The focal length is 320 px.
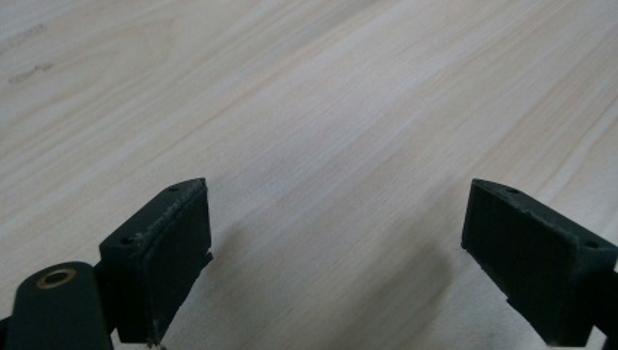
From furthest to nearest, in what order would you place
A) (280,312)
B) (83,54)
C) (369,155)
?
(83,54)
(369,155)
(280,312)

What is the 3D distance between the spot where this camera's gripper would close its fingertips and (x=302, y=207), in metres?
0.013

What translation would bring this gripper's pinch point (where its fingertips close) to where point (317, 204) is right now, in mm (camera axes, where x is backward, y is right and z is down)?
(-4, -7, 4)

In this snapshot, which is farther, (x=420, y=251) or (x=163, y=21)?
(x=163, y=21)

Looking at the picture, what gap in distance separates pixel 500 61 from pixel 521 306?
118 mm

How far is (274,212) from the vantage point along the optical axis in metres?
0.117

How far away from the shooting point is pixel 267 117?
0.134 m

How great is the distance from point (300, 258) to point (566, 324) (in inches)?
2.83

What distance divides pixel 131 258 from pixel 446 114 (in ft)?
0.413

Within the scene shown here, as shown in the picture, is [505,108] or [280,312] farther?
[505,108]

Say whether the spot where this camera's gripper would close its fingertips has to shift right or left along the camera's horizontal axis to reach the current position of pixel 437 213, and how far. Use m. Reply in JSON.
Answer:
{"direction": "right", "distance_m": 0.038}

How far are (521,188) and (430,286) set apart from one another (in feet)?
0.177

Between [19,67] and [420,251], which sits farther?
[19,67]

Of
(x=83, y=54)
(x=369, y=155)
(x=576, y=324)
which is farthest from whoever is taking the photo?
(x=83, y=54)

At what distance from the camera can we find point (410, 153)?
4.99 inches

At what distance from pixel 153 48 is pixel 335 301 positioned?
0.138m

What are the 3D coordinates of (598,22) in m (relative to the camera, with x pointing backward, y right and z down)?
(-0.158, 0.145, -0.077)

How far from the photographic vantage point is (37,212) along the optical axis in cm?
11.7

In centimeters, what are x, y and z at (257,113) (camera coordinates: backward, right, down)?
(-13.4, -2.2, -2.6)

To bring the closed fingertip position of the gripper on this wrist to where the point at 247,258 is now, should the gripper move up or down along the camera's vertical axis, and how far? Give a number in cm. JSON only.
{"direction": "down", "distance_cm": 2.2}

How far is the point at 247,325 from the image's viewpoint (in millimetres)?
102

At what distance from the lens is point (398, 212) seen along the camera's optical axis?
0.383 ft

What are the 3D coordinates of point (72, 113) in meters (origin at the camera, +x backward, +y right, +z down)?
(-0.134, -0.101, -0.027)

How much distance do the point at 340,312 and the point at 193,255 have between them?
0.051 meters

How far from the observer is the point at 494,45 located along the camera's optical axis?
0.151 metres

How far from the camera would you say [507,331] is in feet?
0.331

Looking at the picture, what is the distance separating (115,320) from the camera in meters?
0.064
